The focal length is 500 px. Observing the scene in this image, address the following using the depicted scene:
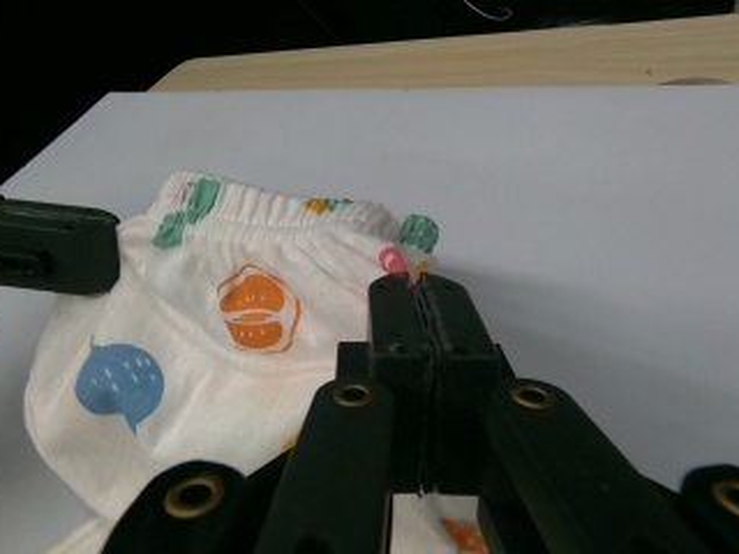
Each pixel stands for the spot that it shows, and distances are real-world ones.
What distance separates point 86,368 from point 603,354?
0.505ft

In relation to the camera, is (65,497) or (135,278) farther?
(65,497)

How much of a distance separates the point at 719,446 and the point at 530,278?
0.258ft

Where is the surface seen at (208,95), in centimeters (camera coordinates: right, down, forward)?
(-14.2, -16.1, 44.2)

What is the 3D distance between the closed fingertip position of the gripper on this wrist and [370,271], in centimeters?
1.6

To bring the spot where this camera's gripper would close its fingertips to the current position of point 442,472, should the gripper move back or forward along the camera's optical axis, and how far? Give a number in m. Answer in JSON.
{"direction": "back", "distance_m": 0.035}

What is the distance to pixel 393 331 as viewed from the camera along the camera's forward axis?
0.271 feet

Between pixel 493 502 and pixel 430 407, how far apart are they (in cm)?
1.6

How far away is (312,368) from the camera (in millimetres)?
120

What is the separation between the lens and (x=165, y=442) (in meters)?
0.124

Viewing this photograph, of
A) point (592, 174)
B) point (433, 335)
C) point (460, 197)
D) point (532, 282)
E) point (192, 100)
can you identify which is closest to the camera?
point (433, 335)

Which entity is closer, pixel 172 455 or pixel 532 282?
pixel 172 455

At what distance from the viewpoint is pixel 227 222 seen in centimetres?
15.2

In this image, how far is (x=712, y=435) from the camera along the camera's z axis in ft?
0.438

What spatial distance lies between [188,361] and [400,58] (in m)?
0.333

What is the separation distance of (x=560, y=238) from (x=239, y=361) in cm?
13.1

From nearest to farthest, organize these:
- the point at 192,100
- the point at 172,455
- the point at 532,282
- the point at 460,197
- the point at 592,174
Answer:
1. the point at 172,455
2. the point at 532,282
3. the point at 592,174
4. the point at 460,197
5. the point at 192,100

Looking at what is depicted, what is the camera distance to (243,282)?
141mm

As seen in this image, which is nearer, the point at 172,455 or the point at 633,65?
the point at 172,455

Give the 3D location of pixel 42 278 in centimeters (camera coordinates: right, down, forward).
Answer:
(-10.4, 0.0, 15.8)

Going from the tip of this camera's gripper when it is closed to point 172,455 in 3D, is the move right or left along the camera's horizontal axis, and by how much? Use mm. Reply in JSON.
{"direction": "left", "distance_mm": 56}

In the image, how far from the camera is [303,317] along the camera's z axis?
0.417 ft

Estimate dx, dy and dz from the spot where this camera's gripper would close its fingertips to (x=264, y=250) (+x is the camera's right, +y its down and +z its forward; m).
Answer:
(-0.037, -0.014, 0.030)

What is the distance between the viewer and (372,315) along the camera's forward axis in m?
0.088

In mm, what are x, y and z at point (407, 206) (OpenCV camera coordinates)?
(18, -34, 241)

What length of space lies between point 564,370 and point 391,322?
98 mm

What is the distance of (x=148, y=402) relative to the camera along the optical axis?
0.128 meters
